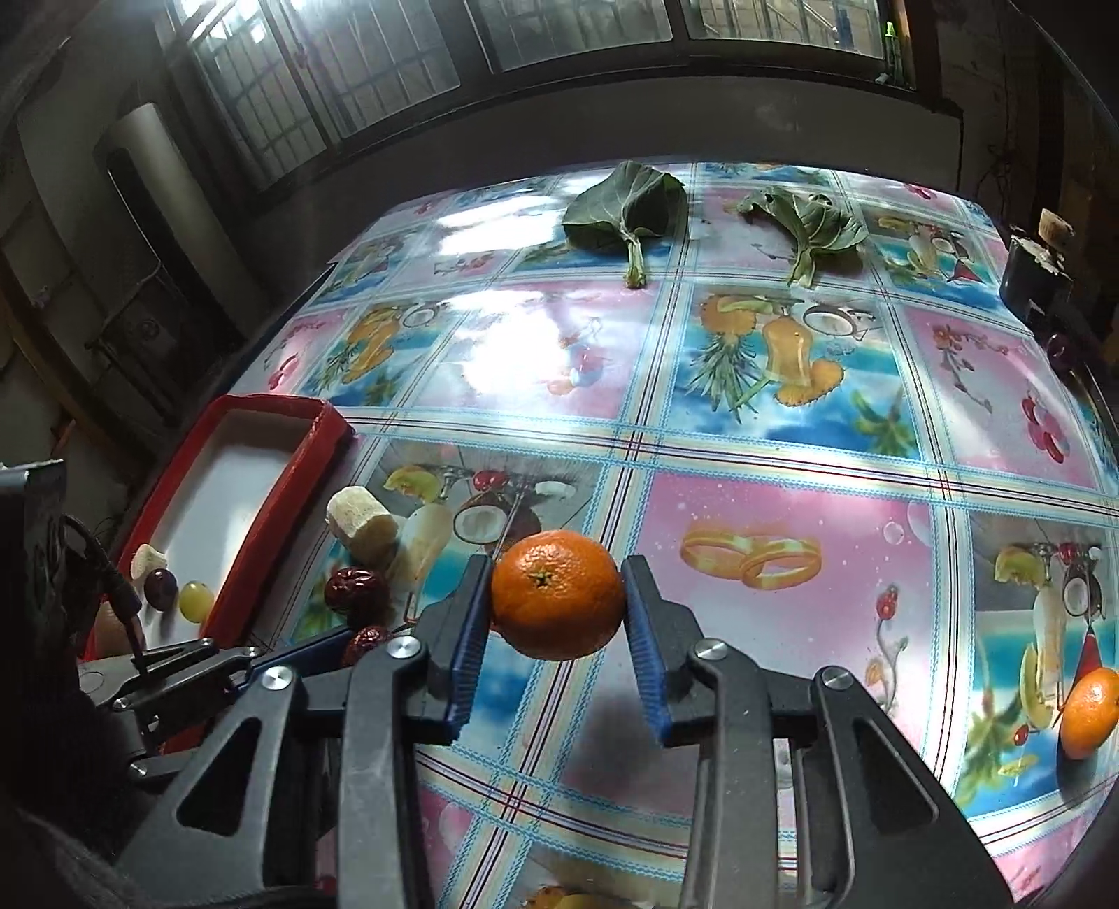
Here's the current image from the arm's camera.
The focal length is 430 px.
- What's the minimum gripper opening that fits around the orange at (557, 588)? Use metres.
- 0.034 m
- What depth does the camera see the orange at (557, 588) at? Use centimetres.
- 10.0 cm
